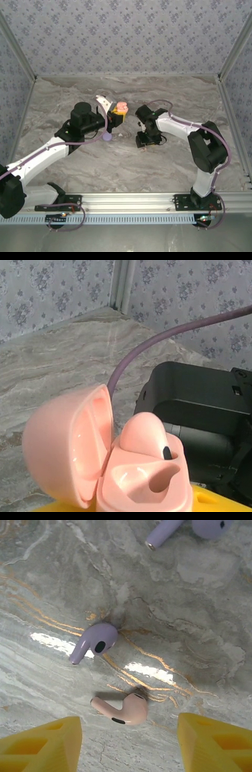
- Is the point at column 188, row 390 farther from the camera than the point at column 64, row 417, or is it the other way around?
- The point at column 188, row 390.
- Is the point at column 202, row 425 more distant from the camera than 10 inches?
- No.
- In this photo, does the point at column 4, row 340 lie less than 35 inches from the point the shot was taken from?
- Yes.
